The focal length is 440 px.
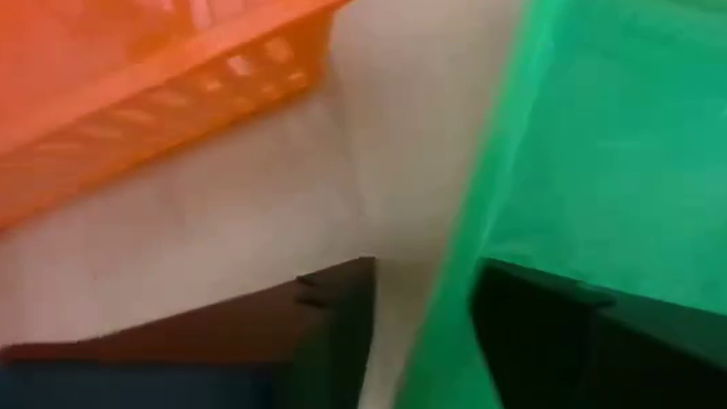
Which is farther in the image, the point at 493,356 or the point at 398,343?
the point at 398,343

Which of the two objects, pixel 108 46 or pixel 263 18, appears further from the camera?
pixel 108 46

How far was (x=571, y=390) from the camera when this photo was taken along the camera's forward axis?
2.45 inches

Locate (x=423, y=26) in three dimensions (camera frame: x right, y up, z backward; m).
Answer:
(0.017, 0.049, -0.119)

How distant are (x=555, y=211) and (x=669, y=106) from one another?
0.049m

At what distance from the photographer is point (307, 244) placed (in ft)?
0.384

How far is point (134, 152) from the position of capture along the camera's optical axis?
114 mm

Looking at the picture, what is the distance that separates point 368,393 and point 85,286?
8.1 centimetres

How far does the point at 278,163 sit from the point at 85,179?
0.165ft

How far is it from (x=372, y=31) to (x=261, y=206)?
5.7 cm

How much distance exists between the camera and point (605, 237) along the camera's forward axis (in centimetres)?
12.3

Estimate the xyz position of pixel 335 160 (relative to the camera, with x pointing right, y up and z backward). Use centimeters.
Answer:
(-0.7, 1.2, -11.8)

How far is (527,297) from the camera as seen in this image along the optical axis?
0.245 feet

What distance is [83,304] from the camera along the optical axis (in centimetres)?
12.1

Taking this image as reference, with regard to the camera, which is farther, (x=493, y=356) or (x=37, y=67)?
(x=37, y=67)

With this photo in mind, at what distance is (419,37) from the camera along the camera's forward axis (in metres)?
0.119

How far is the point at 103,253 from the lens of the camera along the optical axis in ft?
0.400

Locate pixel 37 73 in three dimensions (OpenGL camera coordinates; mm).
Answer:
(-93, 38, -129)

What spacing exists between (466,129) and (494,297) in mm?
49

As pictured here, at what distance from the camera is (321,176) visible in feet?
0.388

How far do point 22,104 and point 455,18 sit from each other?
0.410 feet
